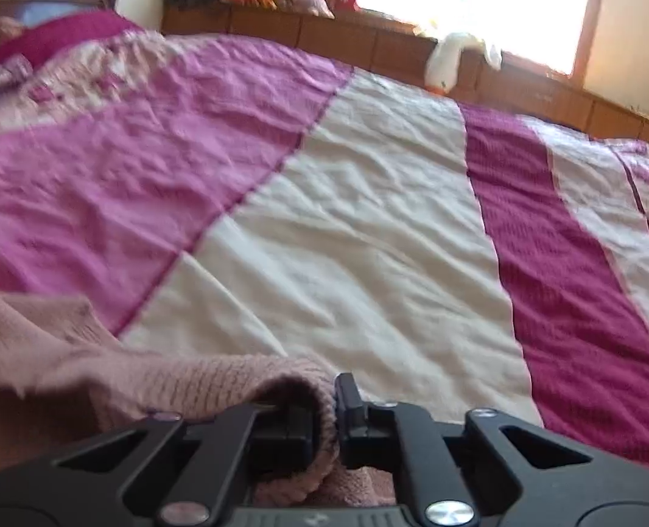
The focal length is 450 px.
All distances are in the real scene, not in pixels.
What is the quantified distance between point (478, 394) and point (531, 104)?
2120 millimetres

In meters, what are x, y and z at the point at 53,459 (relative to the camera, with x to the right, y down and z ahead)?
(-0.048, 0.034, 0.064)

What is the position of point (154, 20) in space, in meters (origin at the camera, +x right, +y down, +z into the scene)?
(-0.898, -1.305, 2.053)

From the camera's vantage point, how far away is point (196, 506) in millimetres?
57

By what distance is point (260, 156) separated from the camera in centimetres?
63.5

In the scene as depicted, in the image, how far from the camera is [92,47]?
96.4cm

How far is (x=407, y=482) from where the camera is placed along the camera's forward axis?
0.068 metres

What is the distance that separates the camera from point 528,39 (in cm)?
221.8

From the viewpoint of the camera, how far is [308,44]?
2.061m

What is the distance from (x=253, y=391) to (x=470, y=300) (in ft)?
0.985

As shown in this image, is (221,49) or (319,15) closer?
(221,49)

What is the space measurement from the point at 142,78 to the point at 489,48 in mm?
1636

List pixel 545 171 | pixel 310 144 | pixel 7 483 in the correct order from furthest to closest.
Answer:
pixel 545 171
pixel 310 144
pixel 7 483

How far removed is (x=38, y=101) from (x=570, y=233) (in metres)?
0.974

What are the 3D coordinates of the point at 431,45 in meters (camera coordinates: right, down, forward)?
(0.514, -1.049, 1.961)

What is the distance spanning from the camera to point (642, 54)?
2.017 m

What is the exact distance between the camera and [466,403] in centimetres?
26.7

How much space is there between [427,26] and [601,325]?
2.114 meters

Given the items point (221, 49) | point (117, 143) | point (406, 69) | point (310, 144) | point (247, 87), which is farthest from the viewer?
point (406, 69)

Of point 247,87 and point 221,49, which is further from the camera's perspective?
point 221,49

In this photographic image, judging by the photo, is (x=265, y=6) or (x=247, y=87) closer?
(x=247, y=87)

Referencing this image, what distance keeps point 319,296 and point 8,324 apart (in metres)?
0.234

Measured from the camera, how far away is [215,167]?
1.860ft
